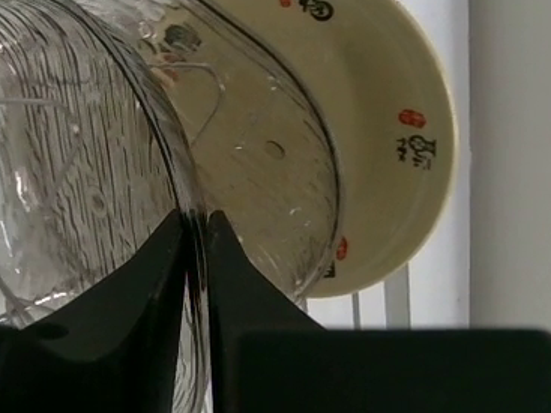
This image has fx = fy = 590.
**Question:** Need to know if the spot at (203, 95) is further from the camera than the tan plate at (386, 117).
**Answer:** No

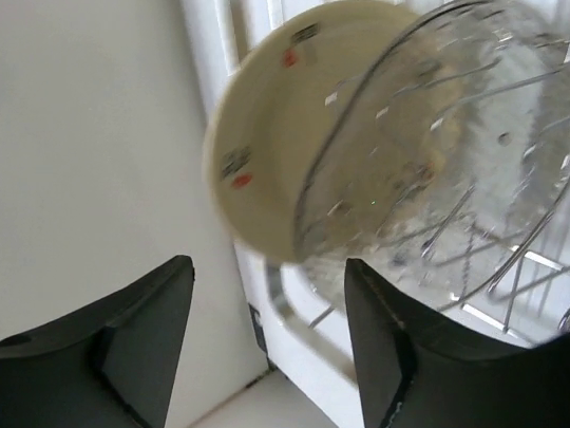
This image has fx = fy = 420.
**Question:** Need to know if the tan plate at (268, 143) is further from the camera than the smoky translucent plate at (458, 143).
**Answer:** No

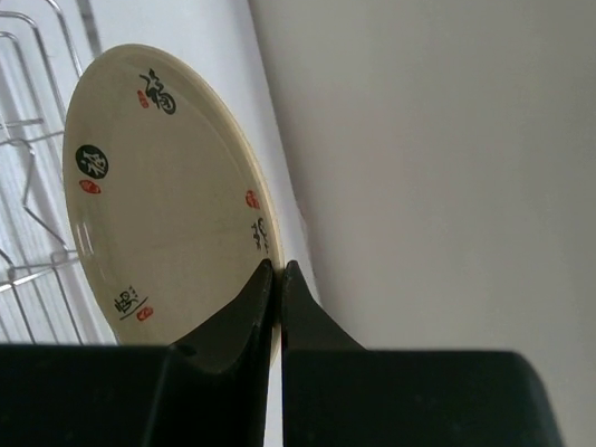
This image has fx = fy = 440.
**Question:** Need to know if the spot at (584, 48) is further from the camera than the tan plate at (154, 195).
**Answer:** Yes

